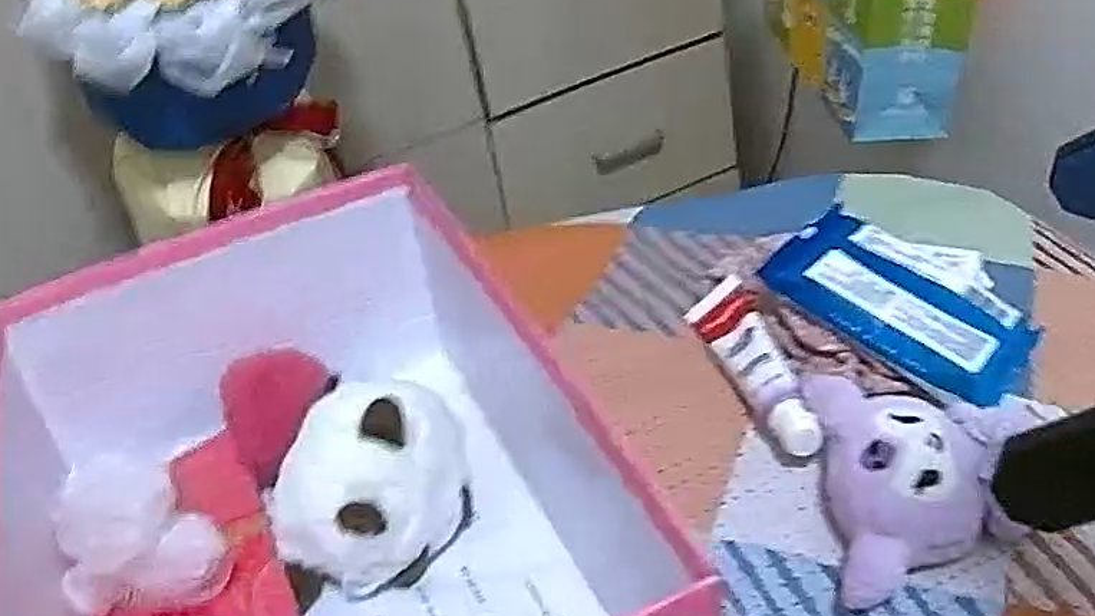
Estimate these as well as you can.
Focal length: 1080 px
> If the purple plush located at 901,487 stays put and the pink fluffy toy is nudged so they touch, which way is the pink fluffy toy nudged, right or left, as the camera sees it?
right
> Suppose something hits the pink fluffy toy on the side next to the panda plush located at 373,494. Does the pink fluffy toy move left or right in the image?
left
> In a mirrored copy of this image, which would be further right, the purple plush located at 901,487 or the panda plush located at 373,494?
the panda plush
